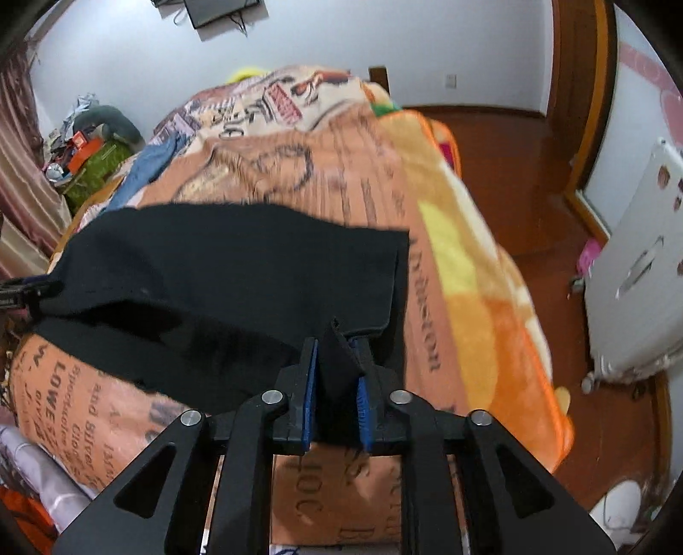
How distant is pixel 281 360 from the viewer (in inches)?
5.26

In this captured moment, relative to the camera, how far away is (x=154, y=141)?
0.63 metres

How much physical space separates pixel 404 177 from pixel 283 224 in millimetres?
139

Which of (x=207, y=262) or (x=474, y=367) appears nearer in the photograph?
(x=474, y=367)

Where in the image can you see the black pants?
(214, 265)

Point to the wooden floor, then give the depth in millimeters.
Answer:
(512, 150), 1100 millimeters

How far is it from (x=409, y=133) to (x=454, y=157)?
0.211 ft

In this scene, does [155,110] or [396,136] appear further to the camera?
[155,110]

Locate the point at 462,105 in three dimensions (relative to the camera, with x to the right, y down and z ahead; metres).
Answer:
(0.883, -1.210, 1.336)

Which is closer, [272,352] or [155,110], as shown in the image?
[272,352]

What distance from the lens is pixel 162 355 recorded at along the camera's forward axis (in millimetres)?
140

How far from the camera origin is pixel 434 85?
4.077 feet

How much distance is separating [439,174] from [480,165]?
1121mm

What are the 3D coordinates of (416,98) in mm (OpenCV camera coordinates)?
(538, -1194, 1342)

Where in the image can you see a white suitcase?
(632, 278)

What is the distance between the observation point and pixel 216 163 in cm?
32.1

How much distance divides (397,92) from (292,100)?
4.213 ft

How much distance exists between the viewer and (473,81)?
117.5 centimetres

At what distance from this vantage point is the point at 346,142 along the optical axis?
0.32 meters

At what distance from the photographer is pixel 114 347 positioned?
143mm
